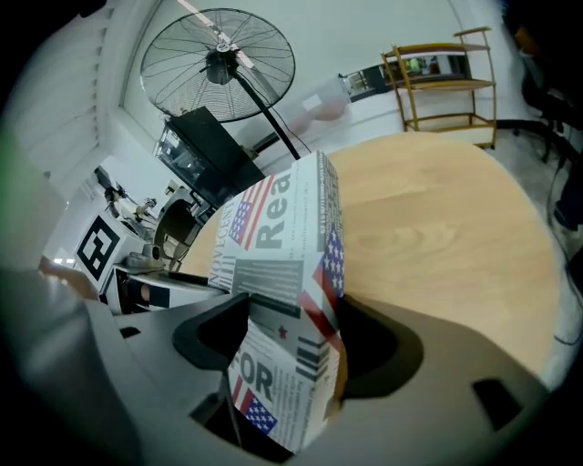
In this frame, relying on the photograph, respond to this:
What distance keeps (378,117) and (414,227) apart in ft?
3.535

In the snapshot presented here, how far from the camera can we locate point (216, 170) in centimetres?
83.8

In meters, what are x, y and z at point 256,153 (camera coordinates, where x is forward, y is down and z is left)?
(1.348, -0.858, 0.360)

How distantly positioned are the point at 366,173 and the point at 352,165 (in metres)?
0.048

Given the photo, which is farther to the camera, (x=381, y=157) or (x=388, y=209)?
(x=381, y=157)

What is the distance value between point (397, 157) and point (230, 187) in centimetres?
101.2

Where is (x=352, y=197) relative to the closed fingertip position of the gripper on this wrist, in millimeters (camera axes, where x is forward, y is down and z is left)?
(95, -107, -105)

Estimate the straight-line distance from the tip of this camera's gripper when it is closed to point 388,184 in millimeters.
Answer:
209

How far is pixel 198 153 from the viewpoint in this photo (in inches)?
28.37

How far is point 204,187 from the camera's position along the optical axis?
38.33 inches

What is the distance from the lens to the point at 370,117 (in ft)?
2.317

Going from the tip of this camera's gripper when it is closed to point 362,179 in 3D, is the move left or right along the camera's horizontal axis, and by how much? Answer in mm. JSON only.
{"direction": "right", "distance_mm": 130}

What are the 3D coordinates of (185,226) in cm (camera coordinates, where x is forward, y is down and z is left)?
(92.3, -4.9, 81.3)

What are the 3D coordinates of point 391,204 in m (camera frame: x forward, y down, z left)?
(0.154, -0.037, -0.133)

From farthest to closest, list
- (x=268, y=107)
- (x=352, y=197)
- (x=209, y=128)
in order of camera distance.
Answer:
(x=209, y=128)
(x=268, y=107)
(x=352, y=197)

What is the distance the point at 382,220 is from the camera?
0.151 metres

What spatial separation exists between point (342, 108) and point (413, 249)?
942 mm

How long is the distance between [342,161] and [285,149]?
101.1 centimetres

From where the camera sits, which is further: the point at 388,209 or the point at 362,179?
the point at 362,179

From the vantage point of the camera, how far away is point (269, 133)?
3.773ft

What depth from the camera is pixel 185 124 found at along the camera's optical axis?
61.2 cm

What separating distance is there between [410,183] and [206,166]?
3.490ft

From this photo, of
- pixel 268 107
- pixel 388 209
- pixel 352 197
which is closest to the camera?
pixel 388 209

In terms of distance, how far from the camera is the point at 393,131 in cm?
71.7

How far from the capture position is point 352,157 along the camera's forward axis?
0.263 meters
